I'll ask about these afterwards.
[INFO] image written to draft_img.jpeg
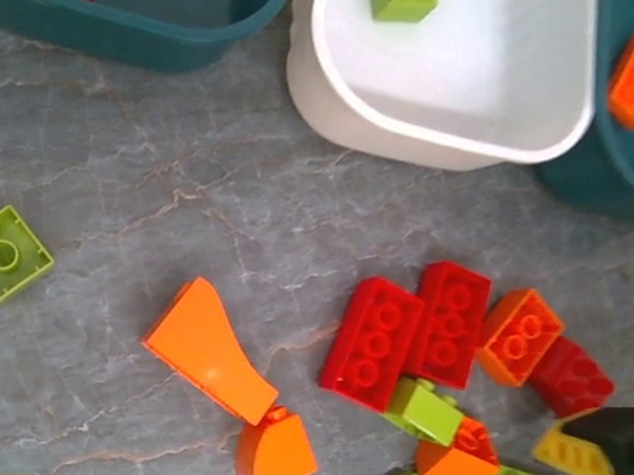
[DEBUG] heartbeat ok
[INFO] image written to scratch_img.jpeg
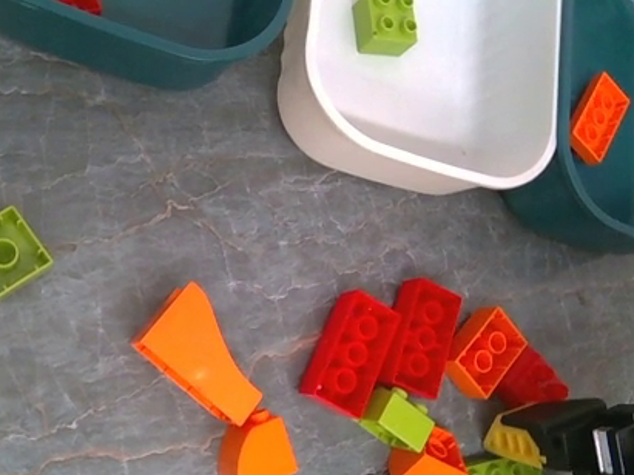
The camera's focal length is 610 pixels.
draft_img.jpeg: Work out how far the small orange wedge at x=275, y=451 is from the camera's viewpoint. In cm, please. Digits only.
27.3

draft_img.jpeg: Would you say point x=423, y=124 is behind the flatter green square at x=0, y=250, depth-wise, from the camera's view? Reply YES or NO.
YES.

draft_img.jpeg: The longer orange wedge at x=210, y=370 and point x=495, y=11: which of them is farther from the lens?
point x=495, y=11

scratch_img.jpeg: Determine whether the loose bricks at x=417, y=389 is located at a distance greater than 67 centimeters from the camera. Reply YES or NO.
NO.

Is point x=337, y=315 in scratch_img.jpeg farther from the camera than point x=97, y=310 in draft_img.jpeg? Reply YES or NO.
YES.

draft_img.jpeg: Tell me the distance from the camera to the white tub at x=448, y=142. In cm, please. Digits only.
29.5

